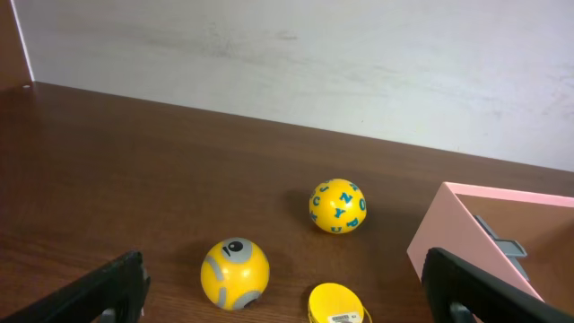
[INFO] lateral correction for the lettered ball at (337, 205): right
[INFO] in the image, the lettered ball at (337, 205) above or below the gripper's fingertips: above
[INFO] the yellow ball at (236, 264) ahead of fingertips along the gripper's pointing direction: 10 centimeters
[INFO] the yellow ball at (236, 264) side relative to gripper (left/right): left
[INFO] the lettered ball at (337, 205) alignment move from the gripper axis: right by 5 centimeters, then down by 11 centimeters
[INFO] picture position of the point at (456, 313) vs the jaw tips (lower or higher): lower
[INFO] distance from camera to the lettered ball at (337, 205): 32 centimeters
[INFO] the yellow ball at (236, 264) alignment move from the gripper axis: left by 4 centimeters, then down by 10 centimeters
